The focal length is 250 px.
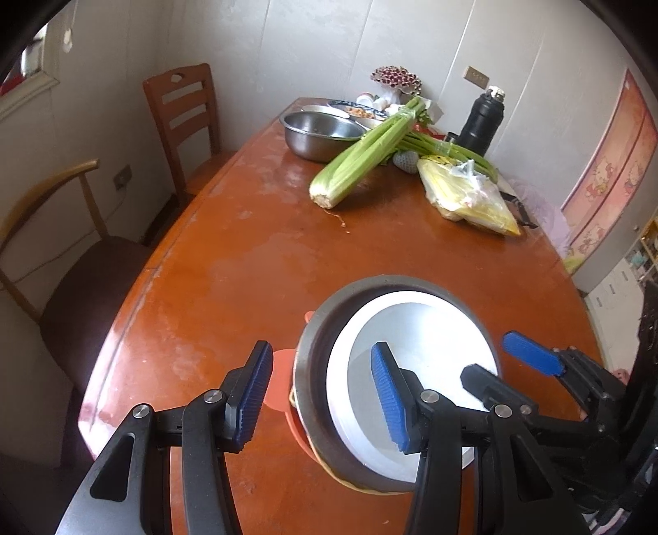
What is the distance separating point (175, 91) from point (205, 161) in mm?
381

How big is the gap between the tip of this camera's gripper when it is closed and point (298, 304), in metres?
0.112

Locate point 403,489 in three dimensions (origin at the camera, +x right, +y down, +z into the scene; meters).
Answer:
(0.040, 0.106, 0.092)

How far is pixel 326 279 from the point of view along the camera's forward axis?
0.870ft

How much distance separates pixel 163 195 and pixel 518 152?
74.87 inches

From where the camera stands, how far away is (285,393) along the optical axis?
0.521 ft

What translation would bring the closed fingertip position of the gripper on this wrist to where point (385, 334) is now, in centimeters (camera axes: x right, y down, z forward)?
(3.5, -0.5, 0.8)

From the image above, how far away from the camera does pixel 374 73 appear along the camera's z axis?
2.370 feet

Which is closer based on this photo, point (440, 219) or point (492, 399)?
point (492, 399)

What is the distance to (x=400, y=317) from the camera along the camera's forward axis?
5.56 inches

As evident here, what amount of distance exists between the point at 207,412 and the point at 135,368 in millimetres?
162

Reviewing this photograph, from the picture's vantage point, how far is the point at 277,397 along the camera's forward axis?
0.512 feet

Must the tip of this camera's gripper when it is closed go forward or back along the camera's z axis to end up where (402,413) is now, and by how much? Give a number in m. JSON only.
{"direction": "back", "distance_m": 0.060}

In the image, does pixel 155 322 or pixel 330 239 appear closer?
pixel 155 322

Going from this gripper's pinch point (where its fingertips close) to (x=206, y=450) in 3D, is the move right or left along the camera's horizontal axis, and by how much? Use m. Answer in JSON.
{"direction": "left", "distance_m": 0.031}

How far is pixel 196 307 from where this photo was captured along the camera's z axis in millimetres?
215

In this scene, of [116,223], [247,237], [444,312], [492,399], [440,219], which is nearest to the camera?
[492,399]

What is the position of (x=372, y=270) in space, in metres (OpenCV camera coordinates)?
(0.055, -0.013, 0.286)

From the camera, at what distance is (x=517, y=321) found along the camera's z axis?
0.941 feet

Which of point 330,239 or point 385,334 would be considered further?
point 330,239

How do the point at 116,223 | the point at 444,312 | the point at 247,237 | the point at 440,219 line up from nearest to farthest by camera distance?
the point at 444,312, the point at 247,237, the point at 440,219, the point at 116,223

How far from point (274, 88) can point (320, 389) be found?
1.158 meters

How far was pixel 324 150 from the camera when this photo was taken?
0.395 meters

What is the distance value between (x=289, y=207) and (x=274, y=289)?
0.444 ft

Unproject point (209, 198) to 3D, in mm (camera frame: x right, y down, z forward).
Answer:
(-161, -116, 314)

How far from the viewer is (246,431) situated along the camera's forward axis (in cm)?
7.2

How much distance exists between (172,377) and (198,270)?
0.375ft
